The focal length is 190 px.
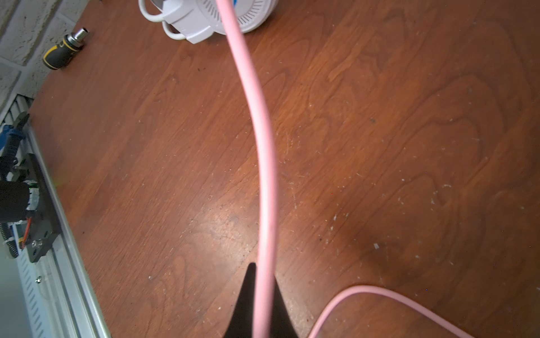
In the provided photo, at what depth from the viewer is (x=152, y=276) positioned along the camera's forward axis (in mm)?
216

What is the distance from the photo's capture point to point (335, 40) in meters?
0.178

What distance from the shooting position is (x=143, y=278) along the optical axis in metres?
0.220

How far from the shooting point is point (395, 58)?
6.12 inches

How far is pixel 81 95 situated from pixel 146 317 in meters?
0.373

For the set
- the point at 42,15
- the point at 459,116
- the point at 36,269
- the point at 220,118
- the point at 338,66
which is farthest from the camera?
the point at 42,15

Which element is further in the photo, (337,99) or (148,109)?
(148,109)

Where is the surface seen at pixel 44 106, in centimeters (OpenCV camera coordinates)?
(-46.0, -11.6, 40.5)

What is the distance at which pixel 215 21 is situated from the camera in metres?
0.187

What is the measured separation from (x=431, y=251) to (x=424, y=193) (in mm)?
36

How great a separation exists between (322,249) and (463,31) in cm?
18.7

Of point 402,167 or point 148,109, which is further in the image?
point 148,109

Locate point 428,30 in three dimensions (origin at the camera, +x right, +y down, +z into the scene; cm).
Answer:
(13.5, -9.9, 15.0)

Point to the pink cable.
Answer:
(264, 152)

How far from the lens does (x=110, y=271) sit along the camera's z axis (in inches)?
9.57

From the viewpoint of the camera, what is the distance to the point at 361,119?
15.8 cm

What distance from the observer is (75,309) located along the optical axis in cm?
25.5
